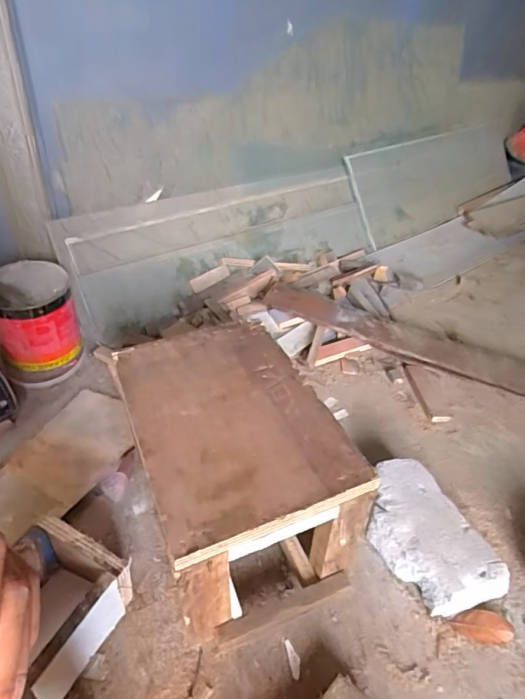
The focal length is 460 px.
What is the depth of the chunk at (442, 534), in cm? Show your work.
Edges: (376, 465), (489, 601)
Actual size ~ 25.3 cm
Size in the image = sqrt((489 - 376)**2 + (601 - 465)**2) = 177 px
Depth = focal length * actual size / size in the image = 460 * 25.3 / 177 = 65.8 cm
